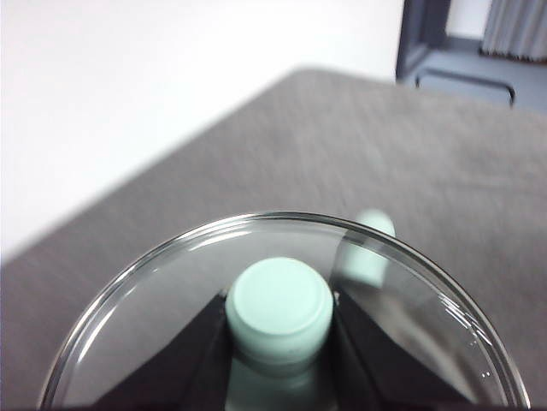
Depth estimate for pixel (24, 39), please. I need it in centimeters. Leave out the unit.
38.6

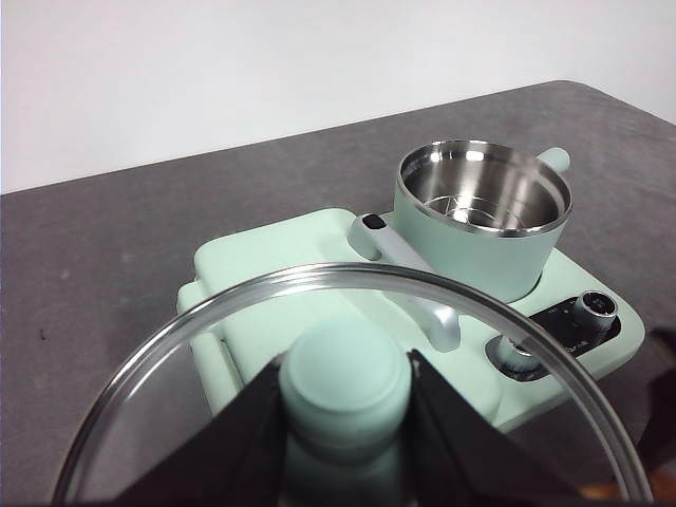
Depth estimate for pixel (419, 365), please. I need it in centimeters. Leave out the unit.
10.8

